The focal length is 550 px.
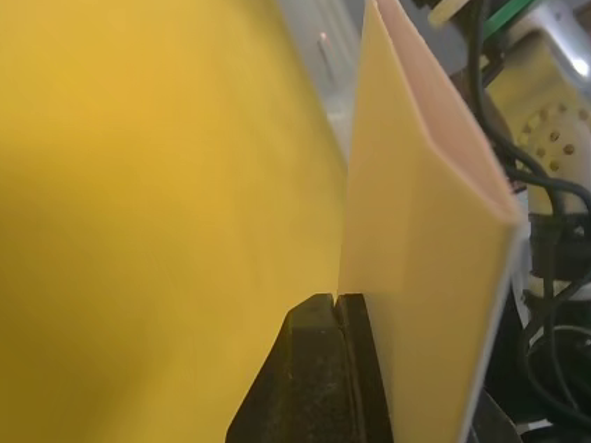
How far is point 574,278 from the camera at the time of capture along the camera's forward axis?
0.31 metres

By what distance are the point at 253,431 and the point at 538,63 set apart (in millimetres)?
293

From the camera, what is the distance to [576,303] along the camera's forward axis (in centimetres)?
31.6

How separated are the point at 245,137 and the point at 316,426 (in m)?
0.23

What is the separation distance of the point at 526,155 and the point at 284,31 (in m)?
0.18

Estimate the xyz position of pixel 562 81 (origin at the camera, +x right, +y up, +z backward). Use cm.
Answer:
(14.1, 7.4, -29.5)

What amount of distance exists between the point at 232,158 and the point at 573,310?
8.58 inches

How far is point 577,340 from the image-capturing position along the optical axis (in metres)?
0.31

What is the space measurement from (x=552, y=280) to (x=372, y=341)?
286 millimetres

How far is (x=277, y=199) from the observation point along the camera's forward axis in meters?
0.28

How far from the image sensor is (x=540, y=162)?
300 mm

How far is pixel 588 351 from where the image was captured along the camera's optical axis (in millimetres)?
310

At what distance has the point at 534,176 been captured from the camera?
0.975ft

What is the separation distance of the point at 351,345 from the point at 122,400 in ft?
0.33

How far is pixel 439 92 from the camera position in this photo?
0.201 ft

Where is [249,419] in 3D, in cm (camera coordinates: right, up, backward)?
(-0.5, -2.2, -6.1)

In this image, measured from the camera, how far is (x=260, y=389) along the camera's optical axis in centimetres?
6.5

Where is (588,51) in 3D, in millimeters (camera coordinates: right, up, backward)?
(158, 92, -301)
